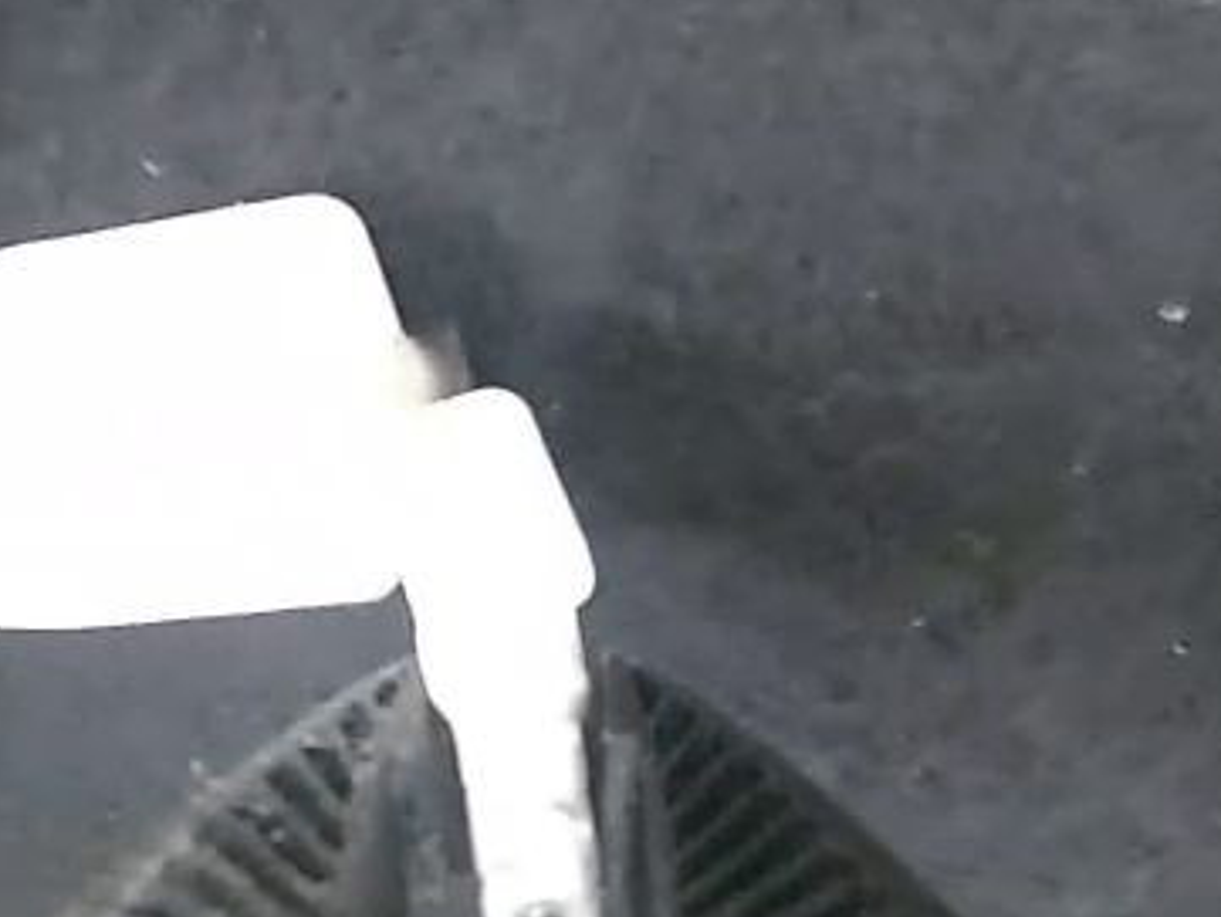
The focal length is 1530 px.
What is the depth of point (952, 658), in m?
0.15
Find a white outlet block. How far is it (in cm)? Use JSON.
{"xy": [103, 417], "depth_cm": 12.6}
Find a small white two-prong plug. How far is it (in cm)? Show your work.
Pixel: (498, 590)
Endpoints: (421, 674), (587, 667)
Span in pixels = sqrt((587 - 421)^2 + (674 - 667)^2) = 166 px
Physical span ≈ 1.3 cm
Depth = focal length * physical span / span in pixels = 1530 * 1.3 / 166 = 12.0 cm
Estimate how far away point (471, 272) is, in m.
0.13
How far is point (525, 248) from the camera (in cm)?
12.6
